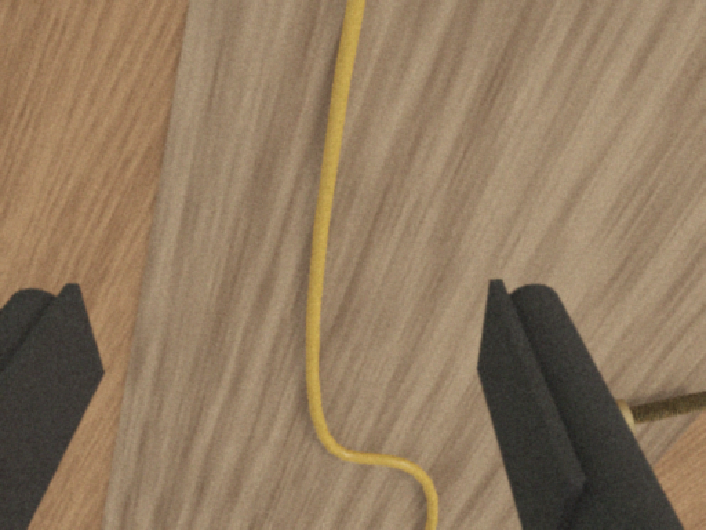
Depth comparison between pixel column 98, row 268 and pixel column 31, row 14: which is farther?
pixel column 98, row 268
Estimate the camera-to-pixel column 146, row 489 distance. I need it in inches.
11.0 inches
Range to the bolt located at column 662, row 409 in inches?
9.5 inches
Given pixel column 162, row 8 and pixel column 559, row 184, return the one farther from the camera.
pixel column 559, row 184
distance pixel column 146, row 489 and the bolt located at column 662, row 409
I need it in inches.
9.1 inches
